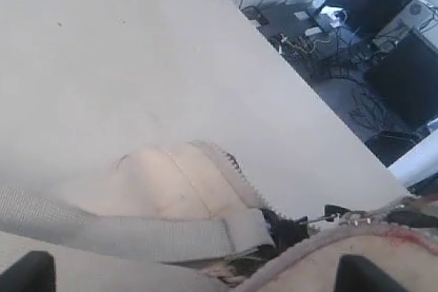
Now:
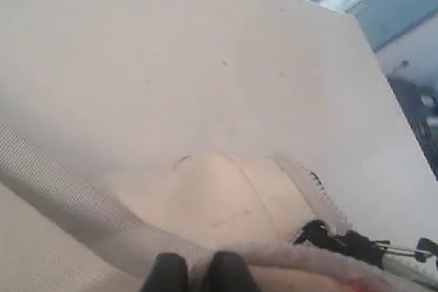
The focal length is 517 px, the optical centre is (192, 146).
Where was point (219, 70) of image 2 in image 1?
[56, 31]
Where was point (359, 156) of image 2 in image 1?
[218, 72]
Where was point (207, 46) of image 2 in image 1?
[38, 13]
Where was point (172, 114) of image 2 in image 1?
[16, 81]
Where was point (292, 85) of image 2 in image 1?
[135, 27]
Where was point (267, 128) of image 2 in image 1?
[120, 70]
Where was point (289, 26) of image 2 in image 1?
out of view
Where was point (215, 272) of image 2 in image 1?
on the gripper
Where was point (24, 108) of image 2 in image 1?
out of view
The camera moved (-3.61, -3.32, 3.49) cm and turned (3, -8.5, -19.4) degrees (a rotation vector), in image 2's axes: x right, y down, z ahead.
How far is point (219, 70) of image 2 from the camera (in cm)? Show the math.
Same point in image 1: (56, 31)
Lens distortion: small
Without the rotation = (56, 31) rotated by (-3, 8.5, 19.4) degrees = (175, 36)
Disparity in x = 175 - 219 = -44 px
Pixels from centre = 175 - 192 = -17 px
Depth = (focal length * move right - pixels from centre * move ahead) / disparity = (517 * (-3.61) - (-17) * 3.49) / (-44) = (-1866.37 - (-59.33)) / (-44) = -1807.04 / (-44) = 41.1 cm
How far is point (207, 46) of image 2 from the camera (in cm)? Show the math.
Same point in image 1: (38, 13)
Lens distortion: small
Without the rotation = (38, 13) rotated by (-3, 8.5, 19.4) degrees = (164, 15)
Disparity in x = 164 - 207 = -43 px
Pixels from centre = 164 - 192 = -28 px
Depth = (focal length * move right - pixels from centre * move ahead) / disparity = (517 * (-3.61) - (-28) * 3.49) / (-43) = (-1866.37 - (-97.72)) / (-43) = -1768.65 / (-43) = 41.1 cm
